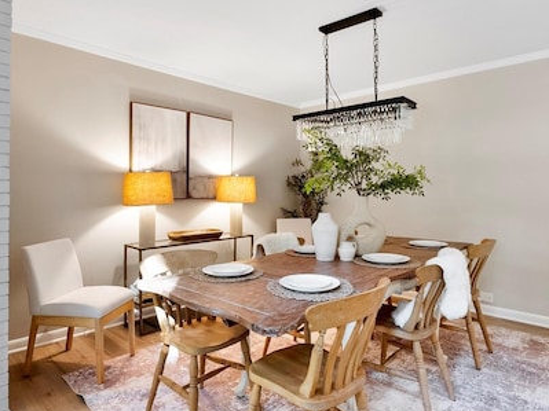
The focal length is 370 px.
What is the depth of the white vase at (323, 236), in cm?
235.2
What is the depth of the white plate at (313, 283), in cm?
175.3
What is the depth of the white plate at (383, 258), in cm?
228.9
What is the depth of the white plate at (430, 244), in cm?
288.1
